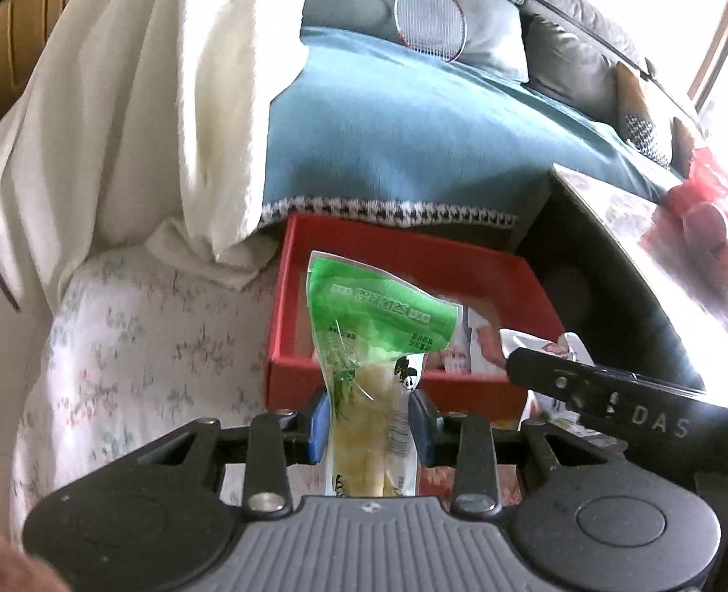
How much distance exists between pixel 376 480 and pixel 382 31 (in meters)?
0.82

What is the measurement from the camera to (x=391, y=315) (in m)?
0.14

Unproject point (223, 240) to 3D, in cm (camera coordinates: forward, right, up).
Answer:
(28.7, -12.0, 4.8)

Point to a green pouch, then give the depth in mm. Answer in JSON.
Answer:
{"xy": [373, 345], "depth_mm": 145}

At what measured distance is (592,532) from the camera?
4.3cm

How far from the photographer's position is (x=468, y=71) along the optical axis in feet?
2.26

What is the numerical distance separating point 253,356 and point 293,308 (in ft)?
0.22

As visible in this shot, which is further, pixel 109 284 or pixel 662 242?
pixel 662 242

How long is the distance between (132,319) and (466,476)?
0.32 metres

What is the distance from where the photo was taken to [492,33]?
723mm

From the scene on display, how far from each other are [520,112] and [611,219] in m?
0.29

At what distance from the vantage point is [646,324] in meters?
0.28

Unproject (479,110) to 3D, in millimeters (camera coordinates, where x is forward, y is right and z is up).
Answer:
(414, 153, 250)

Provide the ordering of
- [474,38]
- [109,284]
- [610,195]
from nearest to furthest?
[109,284], [610,195], [474,38]

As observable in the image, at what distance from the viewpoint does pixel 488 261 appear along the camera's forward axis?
401mm

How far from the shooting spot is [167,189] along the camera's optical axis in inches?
11.75

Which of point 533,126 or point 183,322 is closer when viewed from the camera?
point 183,322

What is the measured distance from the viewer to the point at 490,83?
647 mm
